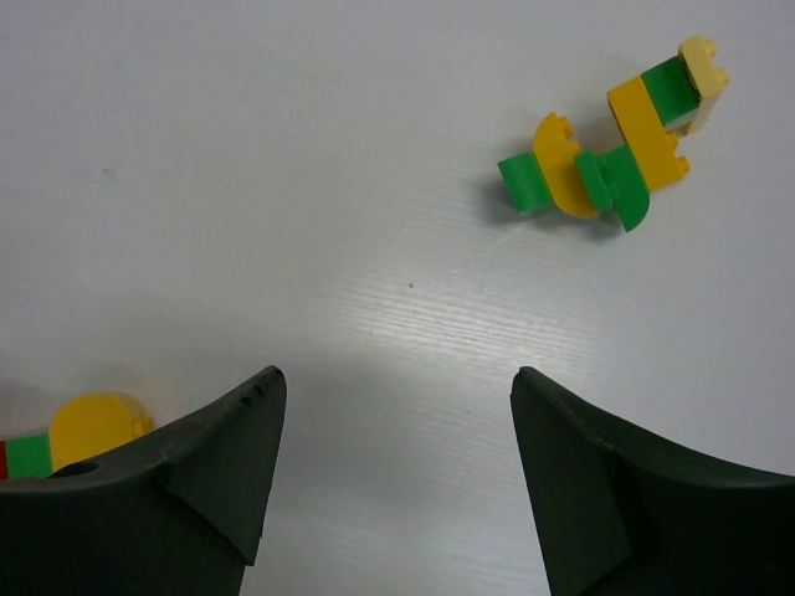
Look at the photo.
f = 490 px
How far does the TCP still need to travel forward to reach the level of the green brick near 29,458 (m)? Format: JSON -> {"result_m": 0.026}
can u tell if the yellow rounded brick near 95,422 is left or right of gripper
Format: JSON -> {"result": "left"}
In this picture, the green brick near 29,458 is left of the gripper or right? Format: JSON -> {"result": "left"}
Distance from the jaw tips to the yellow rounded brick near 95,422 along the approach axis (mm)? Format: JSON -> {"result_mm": 41}
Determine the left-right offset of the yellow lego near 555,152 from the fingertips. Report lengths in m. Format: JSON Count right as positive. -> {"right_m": 0.090}
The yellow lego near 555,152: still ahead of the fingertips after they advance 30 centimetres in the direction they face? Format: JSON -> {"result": false}
